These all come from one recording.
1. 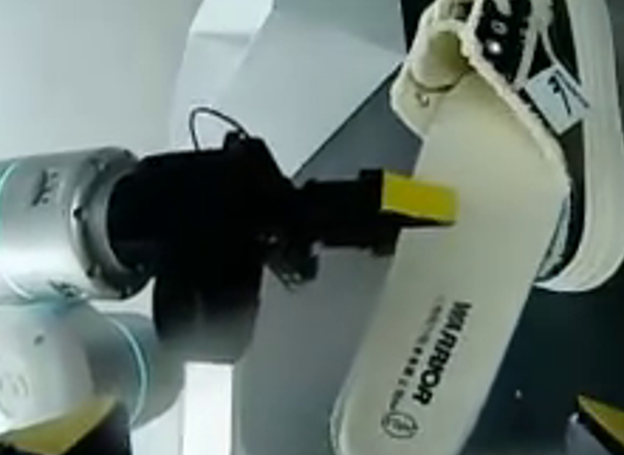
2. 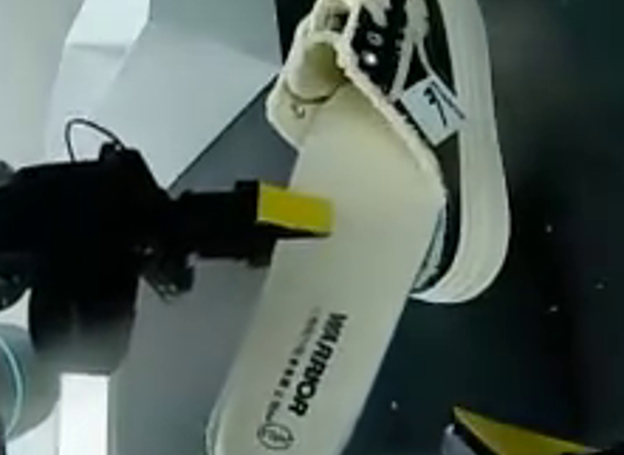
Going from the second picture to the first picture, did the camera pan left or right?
Left.
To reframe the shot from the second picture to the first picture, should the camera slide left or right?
Left.
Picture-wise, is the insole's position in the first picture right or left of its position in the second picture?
Right.
